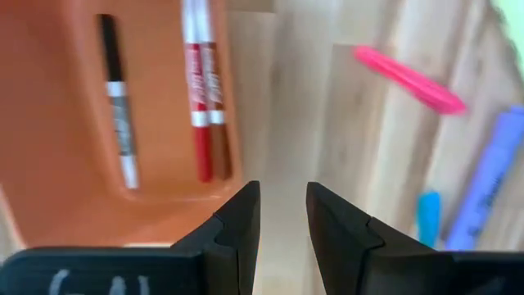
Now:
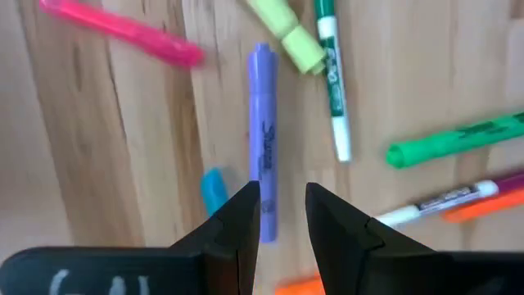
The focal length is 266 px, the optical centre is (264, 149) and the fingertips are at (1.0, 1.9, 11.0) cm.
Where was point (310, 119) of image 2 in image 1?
out of view
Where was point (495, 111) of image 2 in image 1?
out of view
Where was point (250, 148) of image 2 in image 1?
[475, 184]
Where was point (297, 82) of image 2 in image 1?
out of view
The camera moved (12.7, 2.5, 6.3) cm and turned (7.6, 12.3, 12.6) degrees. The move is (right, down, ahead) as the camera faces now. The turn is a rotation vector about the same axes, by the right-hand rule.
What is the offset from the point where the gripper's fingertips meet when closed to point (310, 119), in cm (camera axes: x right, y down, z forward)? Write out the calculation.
In image 1: out of view, so can't triangulate
Depth: about 17.4 cm
Right of the camera = (x - centre x) * depth / focal length = (310 - 264) * 17.4 / 266 = 3.0 cm
Down from the camera = (y - centre y) * depth / focal length = (119 - 149) * 17.4 / 266 = -2.0 cm
From the fingertips = (right, down, depth) - fingertips = (3.0, -2.0, 17.4) - (1.0, 1.9, 11.0) = (2.0, -3.9, 6.4) cm
Between the fingers? no
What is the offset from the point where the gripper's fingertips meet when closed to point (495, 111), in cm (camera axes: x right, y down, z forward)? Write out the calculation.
In image 1: out of view, so can't triangulate
Depth: about 19.4 cm
Right of the camera: about 17.2 cm
Down from the camera: about -2.8 cm
From the fingertips = (right, down, depth) - fingertips = (17.2, -2.8, 19.4) - (1.0, 1.9, 11.0) = (16.2, -4.7, 8.4) cm
Between the fingers? no
